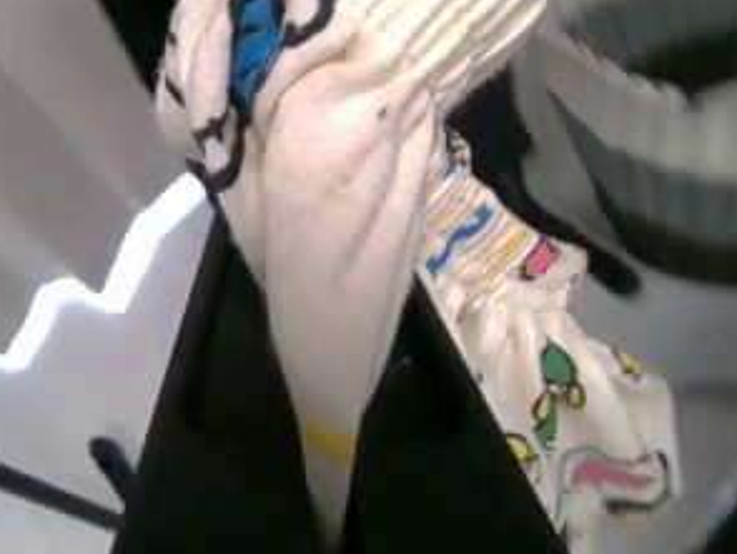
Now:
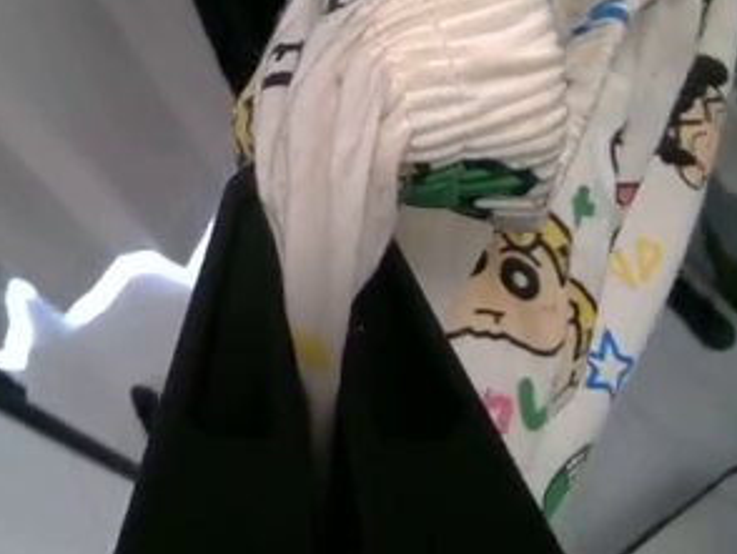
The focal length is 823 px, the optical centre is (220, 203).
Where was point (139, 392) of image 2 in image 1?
[98, 444]
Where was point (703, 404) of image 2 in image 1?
[626, 352]
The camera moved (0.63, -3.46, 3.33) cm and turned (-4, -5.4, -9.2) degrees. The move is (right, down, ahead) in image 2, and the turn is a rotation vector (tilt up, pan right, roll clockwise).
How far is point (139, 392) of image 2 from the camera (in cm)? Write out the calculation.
Match in image 1: (98, 444)
Lens distortion: small
Without the rotation = (98, 444) rotated by (4, 5.4, 9.2) degrees = (146, 365)
Shift in y = 365 - 392 = -27 px
Pixels from centre = 365 - 203 = 162 px
Depth = (focal length * move down - pixels from centre * move ahead) / shift = (823 * (-3.46) - 162 * 3.33) / (-27) = (-2847.58 - 539.46) / (-27) = -3387.04 / (-27) = 125.4 cm
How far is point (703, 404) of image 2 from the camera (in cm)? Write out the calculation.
Match in image 1: (626, 352)
Lens distortion: small
Without the rotation = (626, 352) rotated by (4, 5.4, 9.2) degrees = (695, 371)
Shift in y = 371 - 404 = -33 px
Pixels from centre = 371 - 203 = 168 px
Depth = (focal length * move down - pixels from centre * move ahead) / shift = (823 * (-3.46) - 168 * 3.33) / (-33) = (-2847.58 - 559.44) / (-33) = -3407.02 / (-33) = 103.2 cm
